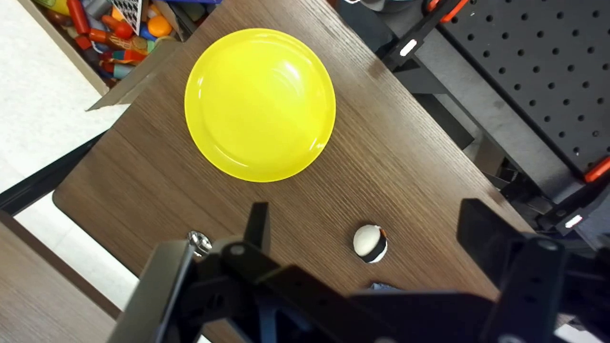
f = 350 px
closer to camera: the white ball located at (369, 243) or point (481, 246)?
point (481, 246)
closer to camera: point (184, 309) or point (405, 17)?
point (184, 309)
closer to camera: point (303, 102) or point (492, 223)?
point (492, 223)
